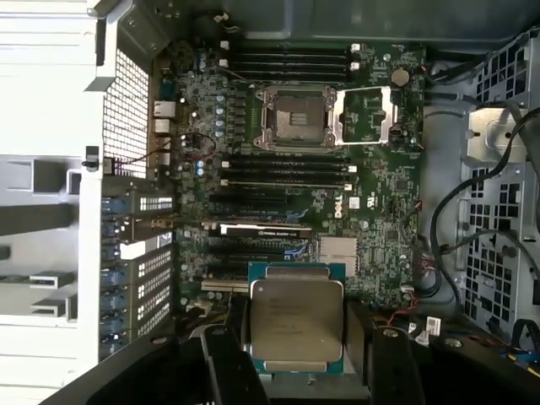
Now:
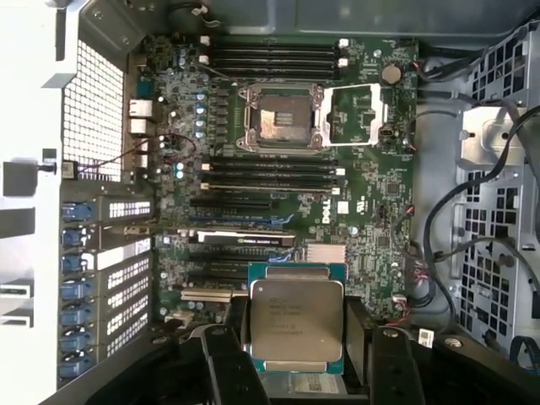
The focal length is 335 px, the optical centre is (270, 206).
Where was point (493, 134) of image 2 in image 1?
[496, 133]
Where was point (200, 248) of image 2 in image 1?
[219, 241]
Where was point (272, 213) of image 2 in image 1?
[288, 208]
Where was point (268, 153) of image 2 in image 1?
[284, 152]
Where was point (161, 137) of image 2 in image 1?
[183, 137]
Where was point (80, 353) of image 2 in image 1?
[114, 336]
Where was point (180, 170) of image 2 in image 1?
[200, 168]
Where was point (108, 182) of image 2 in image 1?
[135, 179]
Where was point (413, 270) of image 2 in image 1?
[421, 262]
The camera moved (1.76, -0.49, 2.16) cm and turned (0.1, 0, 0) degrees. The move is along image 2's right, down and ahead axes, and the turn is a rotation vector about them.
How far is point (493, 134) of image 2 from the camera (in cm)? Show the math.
Match in image 1: (496, 133)
Lens distortion: small
Corrected for the turn = (496, 133) rotated by (-0.1, 0, 0) degrees = (496, 134)
Shift in x = 496 − 493 = 3 px, too small to triangulate
Depth ≈ 28.1 cm
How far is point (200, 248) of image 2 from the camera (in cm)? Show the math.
Match in image 1: (219, 241)
Lens distortion: small
Corrected for the turn = (219, 241) rotated by (-0.1, 0, 0) degrees = (219, 242)
Shift in x = 219 − 200 = 19 px
Pixels from centre = 219 − 270 = -51 px
Depth = (focal length × move right − pixels from centre × move ahead) ÷ shift = (335 × 1.76 − (-51) × 2.16) ÷ 19 = (589.6 − (-110.16)) ÷ 19 = 699.76 ÷ 19 = 36.8 cm
